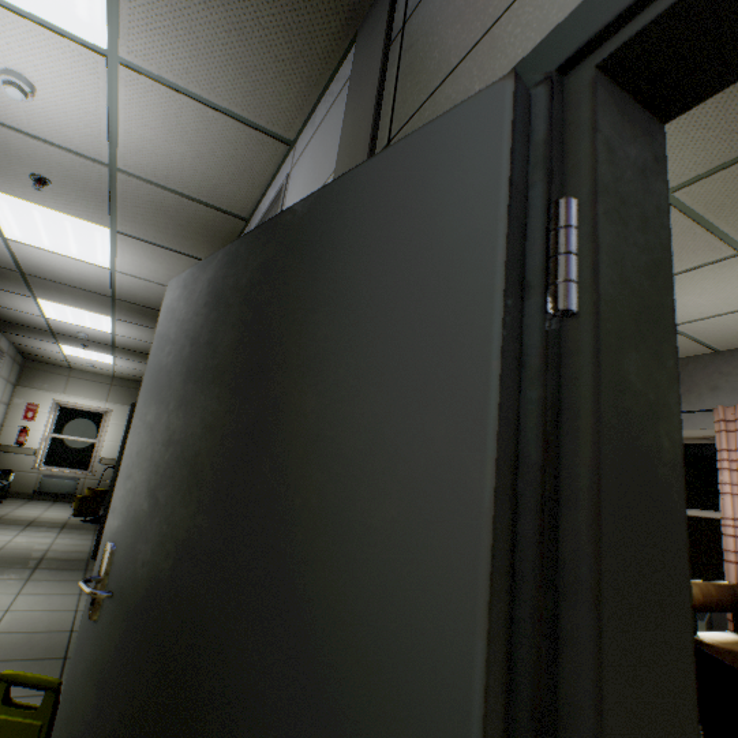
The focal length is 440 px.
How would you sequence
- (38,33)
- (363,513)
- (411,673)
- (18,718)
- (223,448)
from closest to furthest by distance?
(411,673)
(363,513)
(223,448)
(18,718)
(38,33)

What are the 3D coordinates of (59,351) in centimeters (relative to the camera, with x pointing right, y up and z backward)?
(-670, 37, -911)

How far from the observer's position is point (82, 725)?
3.85 ft

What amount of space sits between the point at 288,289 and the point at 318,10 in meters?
1.58

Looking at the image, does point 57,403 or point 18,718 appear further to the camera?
point 57,403

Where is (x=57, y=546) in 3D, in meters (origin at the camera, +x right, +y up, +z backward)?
(-4.34, -2.47, -5.86)

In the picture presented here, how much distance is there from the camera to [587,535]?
55cm

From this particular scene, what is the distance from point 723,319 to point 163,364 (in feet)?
16.0

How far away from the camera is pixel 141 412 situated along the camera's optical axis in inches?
59.8

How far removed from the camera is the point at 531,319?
652 mm

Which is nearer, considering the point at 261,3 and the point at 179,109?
the point at 261,3

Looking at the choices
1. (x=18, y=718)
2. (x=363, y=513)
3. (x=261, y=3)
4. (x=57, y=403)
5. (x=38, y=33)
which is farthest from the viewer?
(x=57, y=403)

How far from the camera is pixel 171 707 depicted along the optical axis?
91 centimetres

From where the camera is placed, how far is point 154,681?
3.21ft

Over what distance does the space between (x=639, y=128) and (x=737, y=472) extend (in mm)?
5061

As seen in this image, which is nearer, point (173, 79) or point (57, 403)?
point (173, 79)

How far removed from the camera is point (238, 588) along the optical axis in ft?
2.82

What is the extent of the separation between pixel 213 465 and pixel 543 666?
2.63ft

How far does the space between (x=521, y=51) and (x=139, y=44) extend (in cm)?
208

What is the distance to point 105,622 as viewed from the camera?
125 centimetres

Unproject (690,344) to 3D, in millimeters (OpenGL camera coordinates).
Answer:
(3442, 259, -4865)

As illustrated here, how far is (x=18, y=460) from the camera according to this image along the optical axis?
33.2ft

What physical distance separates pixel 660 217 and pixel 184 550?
120 cm
